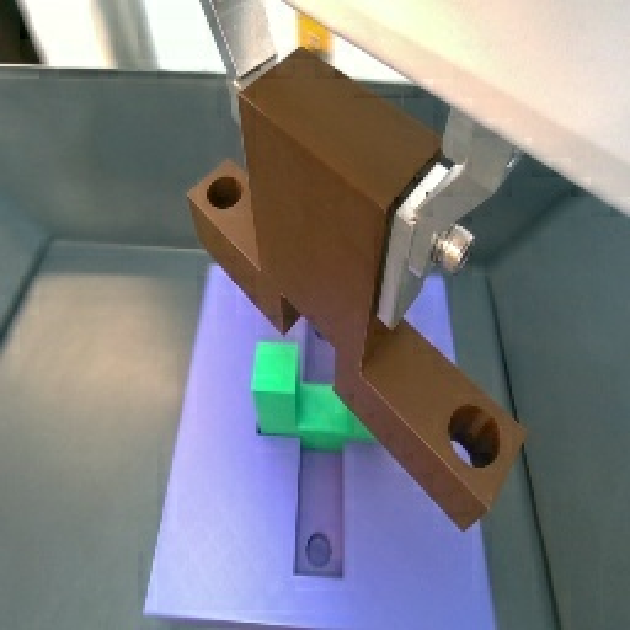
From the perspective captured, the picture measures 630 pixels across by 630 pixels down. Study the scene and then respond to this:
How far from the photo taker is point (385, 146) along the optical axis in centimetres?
11.1

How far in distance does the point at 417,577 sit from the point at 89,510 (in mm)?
271

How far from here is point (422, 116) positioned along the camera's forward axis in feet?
1.220

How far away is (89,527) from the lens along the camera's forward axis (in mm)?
322

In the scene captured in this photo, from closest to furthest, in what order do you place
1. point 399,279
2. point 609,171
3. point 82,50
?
point 609,171 < point 399,279 < point 82,50

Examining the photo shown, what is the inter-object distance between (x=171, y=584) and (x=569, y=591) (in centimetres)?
29.3

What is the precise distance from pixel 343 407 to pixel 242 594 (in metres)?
0.122

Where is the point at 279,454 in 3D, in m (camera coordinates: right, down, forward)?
(-0.022, 0.081, 0.297)

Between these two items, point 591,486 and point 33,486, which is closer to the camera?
point 591,486

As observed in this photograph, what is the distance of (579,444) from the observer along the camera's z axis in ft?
1.025

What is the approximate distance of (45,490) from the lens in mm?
335

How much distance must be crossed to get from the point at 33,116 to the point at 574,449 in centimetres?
54.5

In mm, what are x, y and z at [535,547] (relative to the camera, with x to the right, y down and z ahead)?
(189, 146, 317)

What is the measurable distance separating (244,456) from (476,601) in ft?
0.581

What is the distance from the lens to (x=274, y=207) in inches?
5.59

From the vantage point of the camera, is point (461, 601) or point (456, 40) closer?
point (456, 40)

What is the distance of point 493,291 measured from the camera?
0.430 m

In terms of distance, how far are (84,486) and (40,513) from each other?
3.7 cm

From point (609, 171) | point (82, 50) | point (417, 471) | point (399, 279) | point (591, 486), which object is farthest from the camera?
point (82, 50)

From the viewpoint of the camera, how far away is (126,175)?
41.0 cm

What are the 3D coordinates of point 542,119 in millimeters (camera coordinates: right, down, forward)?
(39, -24, 63)

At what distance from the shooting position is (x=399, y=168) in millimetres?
107

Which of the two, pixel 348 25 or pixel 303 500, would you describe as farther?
pixel 303 500
